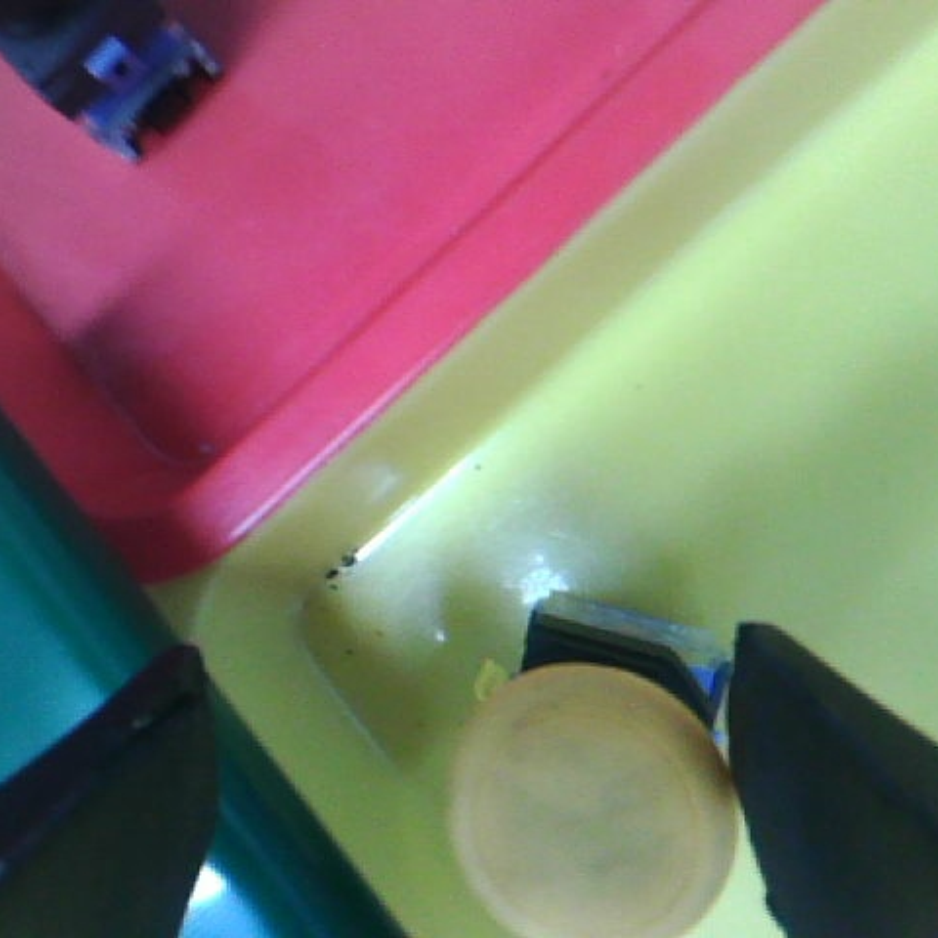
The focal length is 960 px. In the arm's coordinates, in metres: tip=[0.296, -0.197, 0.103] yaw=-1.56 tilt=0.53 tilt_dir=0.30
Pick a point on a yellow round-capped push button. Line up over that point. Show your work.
Yellow round-capped push button: pixel (595, 798)
Where the gripper would land: (484, 709)
Offset right in the picture ~ 0.013 m
Offset up in the picture ~ -0.010 m
Picture right, in the arm's axes = (cos(yaw), sin(yaw)) = (cos(-1.56), sin(-1.56)) = (0.011, -1.000)
Picture up, in the arm's axes = (-sin(yaw), cos(yaw)) = (1.000, 0.011)
Move = offset right * picture right + offset up * picture up = 0.013 * (0.011, -1.000) + (-0.010) * (1.000, 0.011) = (-0.010, -0.013) m
Goal = tip + move = (0.296, -0.197) + (-0.010, -0.013) = (0.286, -0.210) m
Length of the move = sqrt((-0.010)**2 + (-0.013)**2) = 0.016 m
Lined up already (within 0.02 m)? 0.016 < 0.02, so yes
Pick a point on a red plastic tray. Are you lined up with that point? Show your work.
Red plastic tray: pixel (407, 215)
Where the gripper would land: (484, 709)
Offset right in the picture ~ -0.026 m
Offset up in the picture ~ 0.094 m
Picture right, in the arm's axes = (cos(yaw), sin(yaw)) = (cos(-1.56), sin(-1.56)) = (0.011, -1.000)
Picture up, in the arm's axes = (-sin(yaw), cos(yaw)) = (1.000, 0.011)
Move = offset right * picture right + offset up * picture up = -0.026 * (0.011, -1.000) + 0.094 * (1.000, 0.011) = (0.094, 0.027) m
Goal = tip + move = (0.296, -0.197) + (0.094, 0.027) = (0.390, -0.170) m
Length of the move = sqrt(0.094**2 + 0.027**2) = 0.098 m
Lined up (within 0.02 m)? 0.098 >= 0.02, so no
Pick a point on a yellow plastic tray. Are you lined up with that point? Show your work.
Yellow plastic tray: pixel (876, 372)
Where the gripper would land: (484, 709)
Offset right in the picture ~ 0.068 m
Offset up in the picture ~ 0.055 m
Picture right, in the arm's axes = (cos(yaw), sin(yaw)) = (cos(-1.56), sin(-1.56)) = (0.011, -1.000)
Picture up, in the arm's axes = (-sin(yaw), cos(yaw)) = (1.000, 0.011)
Move = offset right * picture right + offset up * picture up = 0.068 * (0.011, -1.000) + 0.055 * (1.000, 0.011) = (0.056, -0.067) m
Goal = tip + move = (0.296, -0.197) + (0.056, -0.067) = (0.352, -0.264) m
Length of the move = sqrt(0.056**2 + (-0.067)**2) = 0.087 m
Lined up (within 0.02 m)? 0.087 >= 0.02, so no
